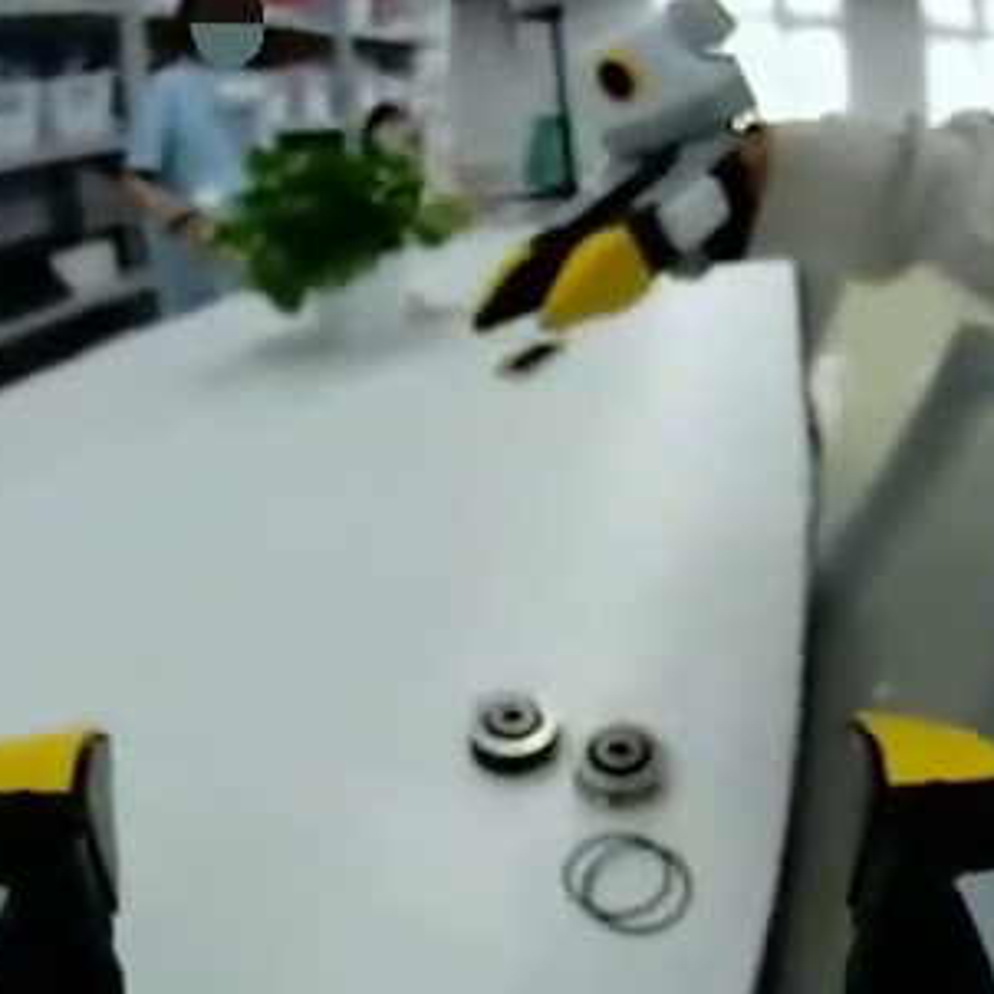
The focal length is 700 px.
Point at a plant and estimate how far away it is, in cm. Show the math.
Pixel: (324, 212)
Edge pixels: (233, 250), (415, 164)
Size in pixels = √((415 − 233)² + (250 − 164)²) = 201 px
Actual size ≈ 27.8 cm
Distance = focal length × actual size / size in pixels = 700 × 27.8 / 201 = 96.8 cm
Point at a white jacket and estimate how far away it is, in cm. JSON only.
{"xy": [982, 192], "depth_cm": 30.4}
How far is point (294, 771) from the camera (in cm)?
30.7
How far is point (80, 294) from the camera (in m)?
2.263
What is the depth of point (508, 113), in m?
4.814
